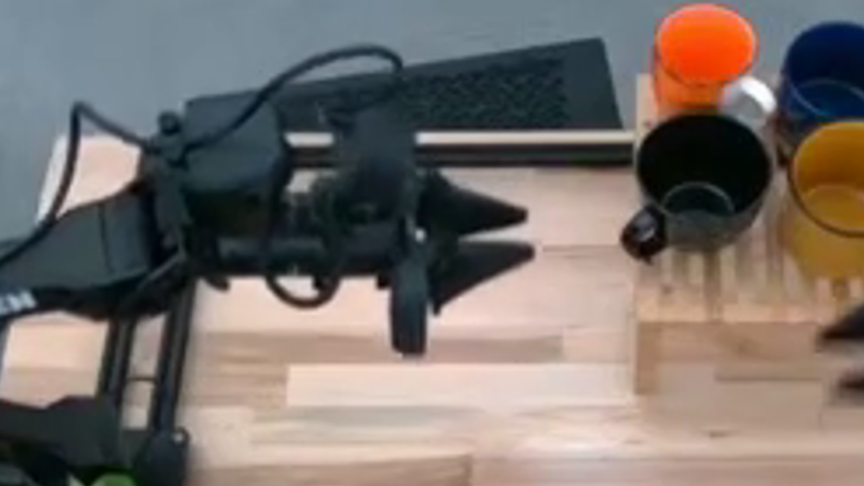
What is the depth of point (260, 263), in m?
0.71
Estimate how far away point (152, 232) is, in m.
0.69
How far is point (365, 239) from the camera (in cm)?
71.9
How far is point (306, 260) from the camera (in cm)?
71.7
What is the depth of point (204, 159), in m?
0.64
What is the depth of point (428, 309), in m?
0.68
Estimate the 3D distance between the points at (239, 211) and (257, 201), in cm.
1.3
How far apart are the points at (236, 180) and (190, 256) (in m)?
0.07
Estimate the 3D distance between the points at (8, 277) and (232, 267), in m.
0.13
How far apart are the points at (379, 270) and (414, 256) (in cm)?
5.7
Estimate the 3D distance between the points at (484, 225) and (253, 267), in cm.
16.0
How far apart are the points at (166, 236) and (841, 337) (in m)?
0.43
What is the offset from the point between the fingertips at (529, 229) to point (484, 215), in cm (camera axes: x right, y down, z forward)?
-3.2, -1.0, 0.9
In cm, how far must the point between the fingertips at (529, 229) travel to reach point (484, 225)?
3.6
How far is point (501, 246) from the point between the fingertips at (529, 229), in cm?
3.7
